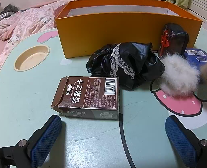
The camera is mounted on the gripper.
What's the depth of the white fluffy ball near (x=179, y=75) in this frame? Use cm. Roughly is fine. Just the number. 12
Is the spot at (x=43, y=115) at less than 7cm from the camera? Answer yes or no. No
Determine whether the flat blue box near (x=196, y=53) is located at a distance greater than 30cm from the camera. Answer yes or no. No
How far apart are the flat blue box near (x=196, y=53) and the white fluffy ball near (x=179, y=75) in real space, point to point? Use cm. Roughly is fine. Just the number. 8
